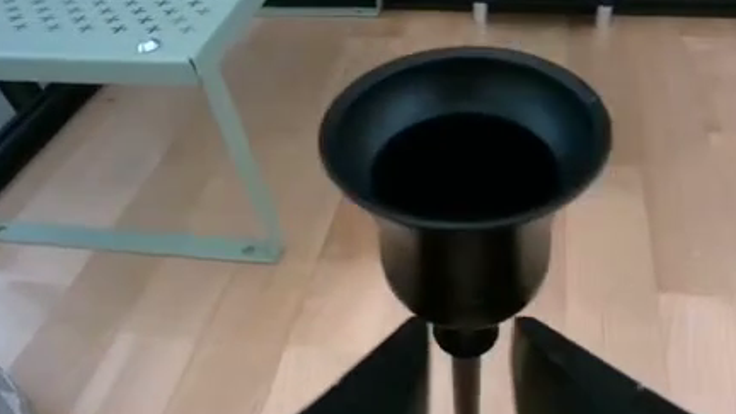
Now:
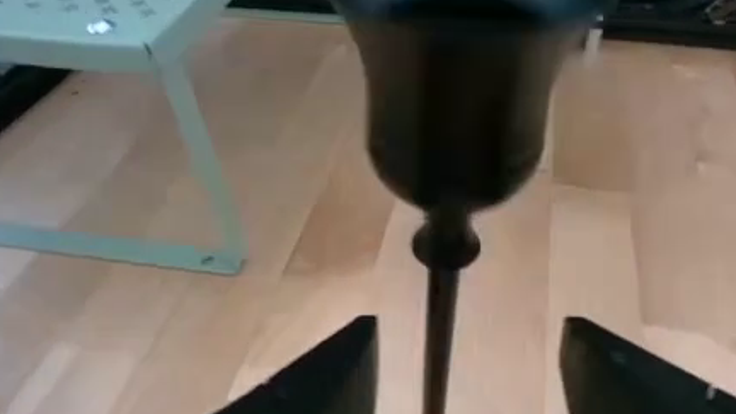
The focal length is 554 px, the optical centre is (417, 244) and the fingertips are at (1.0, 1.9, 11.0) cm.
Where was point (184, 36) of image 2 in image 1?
[221, 45]
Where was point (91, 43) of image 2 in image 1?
[139, 61]
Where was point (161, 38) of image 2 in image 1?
[202, 52]
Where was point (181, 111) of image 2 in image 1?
[222, 117]
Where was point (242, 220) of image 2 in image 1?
[279, 211]
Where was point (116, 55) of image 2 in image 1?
[163, 71]
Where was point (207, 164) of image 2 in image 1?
[244, 163]
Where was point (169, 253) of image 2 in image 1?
[212, 245]
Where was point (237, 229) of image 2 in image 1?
[274, 219]
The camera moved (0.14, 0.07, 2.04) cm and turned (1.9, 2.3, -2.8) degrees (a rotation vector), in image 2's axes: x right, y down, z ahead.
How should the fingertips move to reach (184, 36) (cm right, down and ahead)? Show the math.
In image 1: (221, 45)
Lens distortion: small
Corrected for the turn = (221, 45) rotated by (-1.9, -2.3, 2.8) degrees = (208, 53)
Shift in x = 208 - 184 = 24 px
Pixels from centre = 208 - 417 = -209 px
Depth = (focal length * move right - pixels from centre * move ahead) / shift = (554 * 0.14 - (-209) * 2.04) / 24 = (77.56 - (-426.36)) / 24 = 503.92 / 24 = 21.0 cm
Right of the camera = (x - centre x) * depth / focal length = (184 - 417) * 21.0 / 554 = -8.8 cm
Down from the camera = (y - centre y) * depth / focal length = (36 - 244) * 21.0 / 554 = -7.9 cm
Offset = (right, down, depth) - fingertips = (-8.8, -7.9, 21.0) - (1.0, 1.9, 11.0) = (-9.8, -9.8, 10.0) cm
Between the fingers? no
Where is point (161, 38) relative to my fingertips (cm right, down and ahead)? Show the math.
In image 1: (202, 52)
Lens distortion: small
Corrected for the turn = (202, 52) rotated by (-1.9, -2.3, 2.8) degrees = (188, 59)
Shift in x = 188 - 161 = 27 px
Pixels from centre = 188 - 417 = -229 px
Depth = (focal length * move right - pixels from centre * move ahead) / shift = (554 * 0.14 - (-229) * 2.04) / 27 = (77.56 - (-467.16)) / 27 = 544.72 / 27 = 20.2 cm
Right of the camera: about -9.5 cm
Down from the camera: about -7.6 cm
Offset = (right, down, depth) - fingertips = (-9.5, -7.6, 20.2) - (1.0, 1.9, 11.0) = (-10.5, -9.5, 9.2) cm
Between the fingers? no
